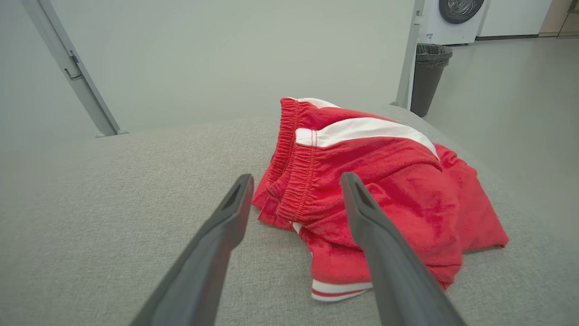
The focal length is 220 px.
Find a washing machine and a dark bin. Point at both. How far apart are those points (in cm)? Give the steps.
Washing machine: at (451, 16), depth ~ 213.0 cm
Dark bin: at (423, 91), depth ~ 100.8 cm
Offset in the image plane ~ 149.9 cm
Depth offset = 213.0 - 100.8 = 112.2 cm
Straight-line distance = sqrt(offset in the image plane**2 + depth offset**2) = sqrt(149.9**2 + 112.2**2) = 187.2 cm
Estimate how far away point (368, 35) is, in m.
0.597
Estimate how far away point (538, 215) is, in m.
0.214
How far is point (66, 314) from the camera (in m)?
0.164
